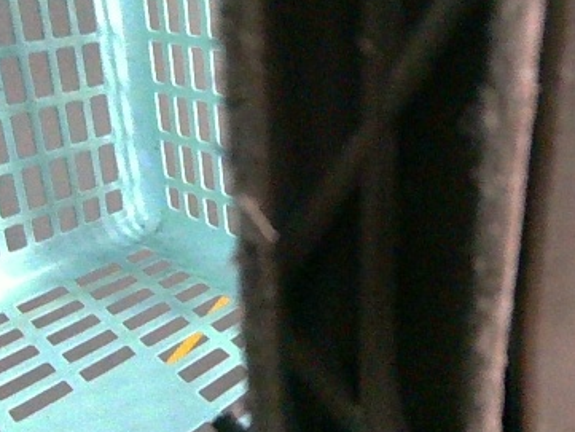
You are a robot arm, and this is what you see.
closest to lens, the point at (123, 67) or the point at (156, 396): point at (156, 396)
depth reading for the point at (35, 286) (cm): 33.7
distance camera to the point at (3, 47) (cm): 29.5
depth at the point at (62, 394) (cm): 27.8
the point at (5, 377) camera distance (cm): 28.9
